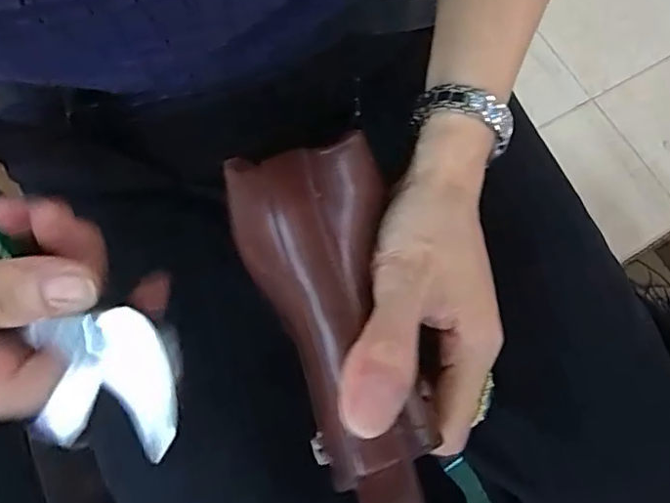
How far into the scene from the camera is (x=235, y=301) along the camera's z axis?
1.206 ft

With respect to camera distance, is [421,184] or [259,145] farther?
[259,145]

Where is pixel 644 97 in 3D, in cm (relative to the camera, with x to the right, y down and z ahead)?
(72.1, -35.6, 113.5)

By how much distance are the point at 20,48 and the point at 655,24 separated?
143.2 centimetres

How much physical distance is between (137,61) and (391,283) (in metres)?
0.146

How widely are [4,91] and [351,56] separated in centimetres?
19.7

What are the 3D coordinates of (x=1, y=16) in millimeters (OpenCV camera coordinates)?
(-99, -73, 183)

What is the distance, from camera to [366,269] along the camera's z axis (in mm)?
229

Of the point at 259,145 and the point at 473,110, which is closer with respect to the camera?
the point at 473,110

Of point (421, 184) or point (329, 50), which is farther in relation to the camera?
point (329, 50)

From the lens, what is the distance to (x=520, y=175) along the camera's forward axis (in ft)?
1.051

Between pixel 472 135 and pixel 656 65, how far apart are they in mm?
1194

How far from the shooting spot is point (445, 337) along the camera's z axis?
0.232 m

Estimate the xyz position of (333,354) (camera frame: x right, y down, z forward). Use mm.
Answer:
(2, 36, 215)

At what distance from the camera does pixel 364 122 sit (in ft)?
1.153

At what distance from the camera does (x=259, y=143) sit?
35.6 cm

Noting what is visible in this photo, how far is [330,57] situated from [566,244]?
0.186 m

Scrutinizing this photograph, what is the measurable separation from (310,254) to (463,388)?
0.271 ft

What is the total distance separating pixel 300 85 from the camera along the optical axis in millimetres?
347

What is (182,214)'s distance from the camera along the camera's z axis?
364 mm

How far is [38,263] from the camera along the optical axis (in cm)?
21.6
